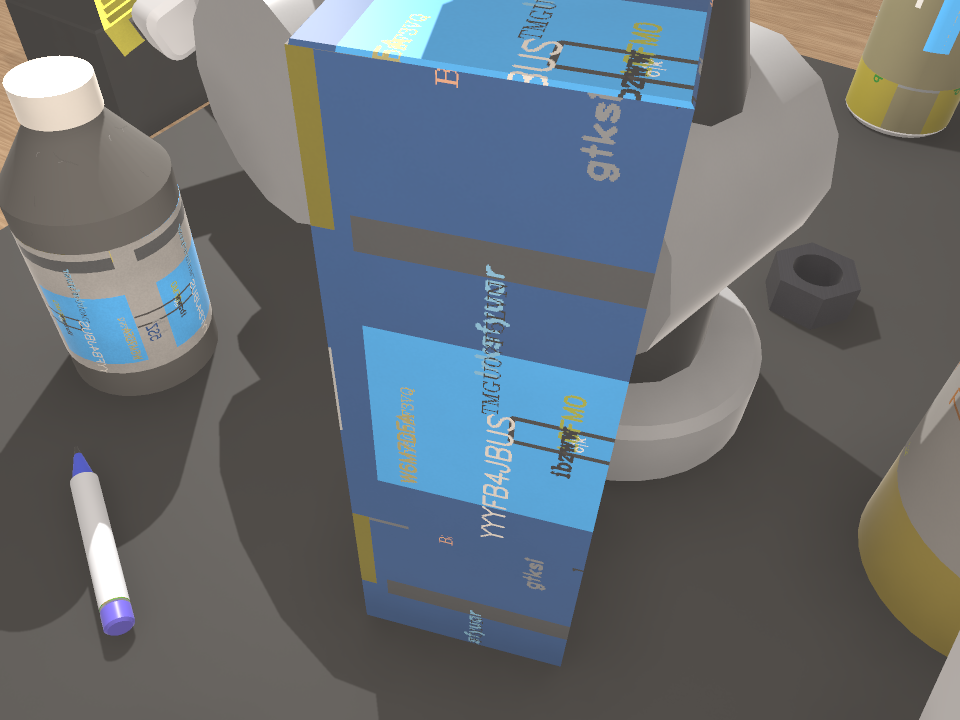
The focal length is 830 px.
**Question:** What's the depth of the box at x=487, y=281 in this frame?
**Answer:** The box at x=487, y=281 sits about 17.3 centimeters away.

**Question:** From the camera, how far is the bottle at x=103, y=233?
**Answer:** The bottle at x=103, y=233 sits about 30.9 centimeters away.

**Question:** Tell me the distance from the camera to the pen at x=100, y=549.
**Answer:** Around 30.7 centimeters.

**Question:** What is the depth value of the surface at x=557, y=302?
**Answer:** Estimated at 17.2 centimeters.

